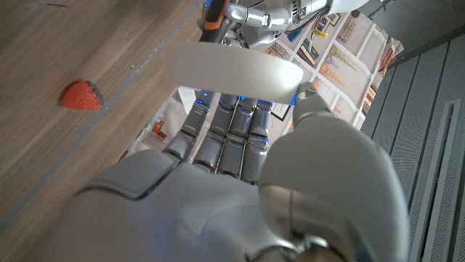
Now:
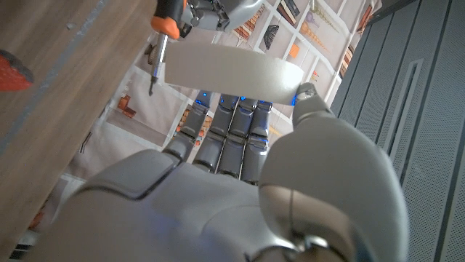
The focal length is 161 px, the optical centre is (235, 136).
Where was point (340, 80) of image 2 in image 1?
[363, 117]
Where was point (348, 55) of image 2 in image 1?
[371, 93]
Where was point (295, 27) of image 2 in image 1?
[314, 67]
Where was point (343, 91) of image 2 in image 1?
[369, 128]
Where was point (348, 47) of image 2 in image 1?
[370, 86]
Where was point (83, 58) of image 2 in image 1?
[136, 89]
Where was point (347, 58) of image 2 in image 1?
[370, 96]
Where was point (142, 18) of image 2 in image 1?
hidden
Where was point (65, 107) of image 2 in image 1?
[114, 126]
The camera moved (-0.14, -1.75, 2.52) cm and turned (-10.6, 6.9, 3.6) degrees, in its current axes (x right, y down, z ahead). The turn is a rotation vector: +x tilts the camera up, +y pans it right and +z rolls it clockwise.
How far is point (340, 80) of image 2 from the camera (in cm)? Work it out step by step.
Match in image 1: (363, 117)
Lens distortion: small
With the camera's turn undone = (363, 117) rotated by (10.6, -6.9, -3.6) degrees = (336, 81)
Parallax in x = 336 − 340 = -4 px, too small to triangulate
Depth ≈ 87.3 cm
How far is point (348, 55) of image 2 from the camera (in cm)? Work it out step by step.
Match in image 1: (371, 93)
Lens distortion: small, but non-square pixels can throw off triangulation
Depth ≈ 88.1 cm
